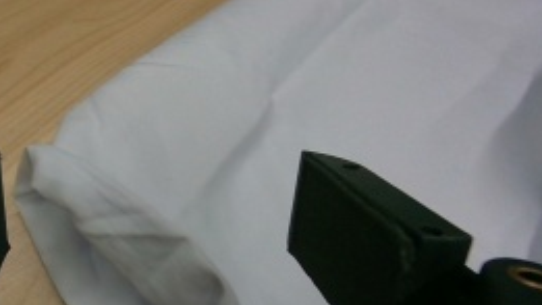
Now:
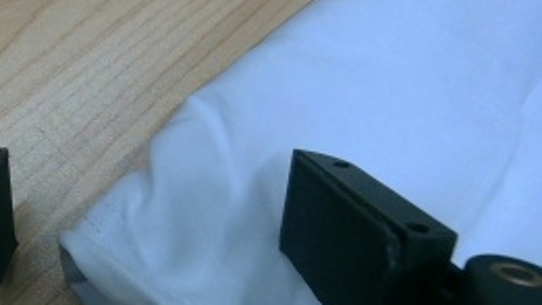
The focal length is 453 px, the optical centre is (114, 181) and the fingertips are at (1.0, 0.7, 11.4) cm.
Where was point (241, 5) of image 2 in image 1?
[112, 69]
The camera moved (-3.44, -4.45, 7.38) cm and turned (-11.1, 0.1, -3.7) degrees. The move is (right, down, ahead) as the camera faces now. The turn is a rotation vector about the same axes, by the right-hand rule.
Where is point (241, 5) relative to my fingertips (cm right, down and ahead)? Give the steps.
In image 1: (112, 69)
Lens distortion: small
Without the rotation = (112, 69) rotated by (11.1, -0.1, 3.7) degrees = (122, -30)
Parallax in x = 122 - 241 = -119 px
Pixels from centre = 122 - 114 = 8 px
Depth = (focal length * move right - pixels from centre * move ahead) / parallax = (453 * (-3.44) - 8 * 7.38) / (-119) = (-1558.32 - 59.04) / (-119) = -1617.36 / (-119) = 13.6 cm
Right of the camera = (x - centre x) * depth / focal length = (241 - 114) * 13.6 / 453 = 3.8 cm
Down from the camera = (y - centre y) * depth / focal length = (5 - 181) * 13.6 / 453 = -5.3 cm
From the fingertips = (right, down, depth) - fingertips = (3.8, -5.3, 13.6) - (1.0, 0.7, 11.4) = (2.8, -6.0, 2.2) cm
If I closed now, would that point be between the fingertips? no
